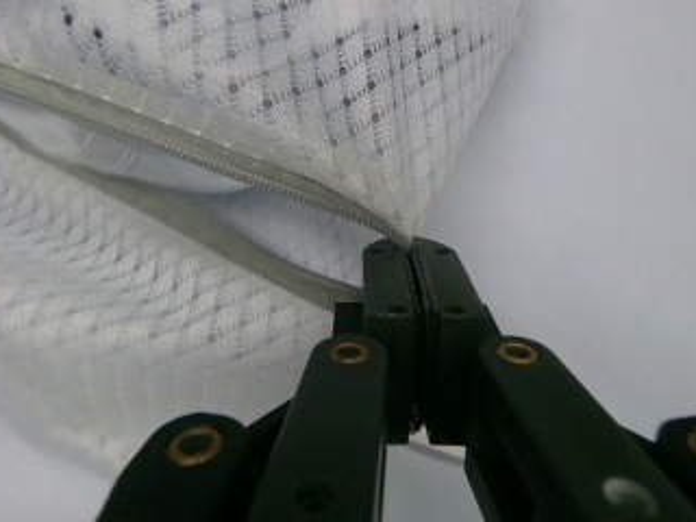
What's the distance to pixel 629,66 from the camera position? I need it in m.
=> Roughly 0.214 m.
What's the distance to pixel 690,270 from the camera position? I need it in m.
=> Roughly 0.180 m.
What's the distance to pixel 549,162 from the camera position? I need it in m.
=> Roughly 0.190 m.
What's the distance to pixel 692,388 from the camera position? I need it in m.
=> Roughly 0.164 m.
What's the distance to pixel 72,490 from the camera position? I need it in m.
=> Roughly 0.137 m.
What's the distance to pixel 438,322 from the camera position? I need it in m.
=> Roughly 0.081 m.
